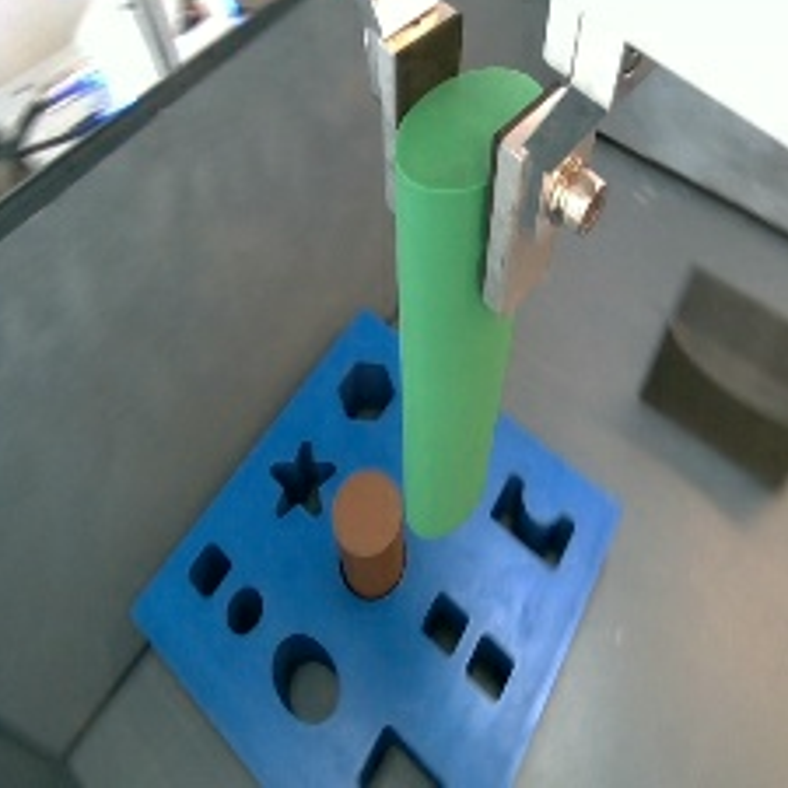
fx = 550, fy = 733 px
Operator: Give me the width of the short brown cylinder, please. Report lengths in m.
Robot: 0.035
Operator: Report the depth value at the blue board. Report lengths in m.
Robot: 0.321
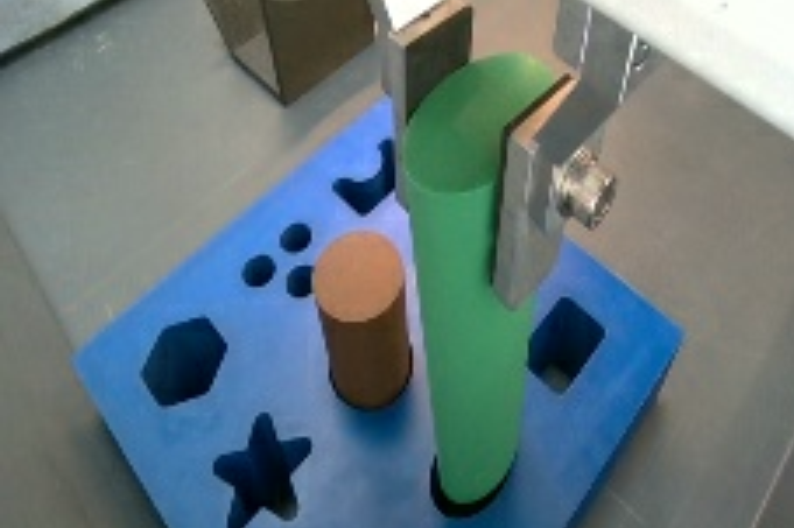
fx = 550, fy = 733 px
Operator: Report the depth value at the short brown cylinder. Report lengths in m.
Robot: 0.239
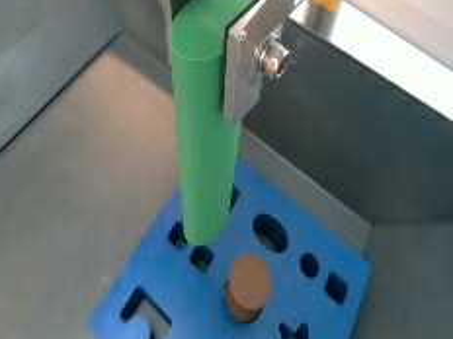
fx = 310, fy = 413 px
Operator: Report the depth value at the blue board. Report lengths in m.
Robot: 0.332
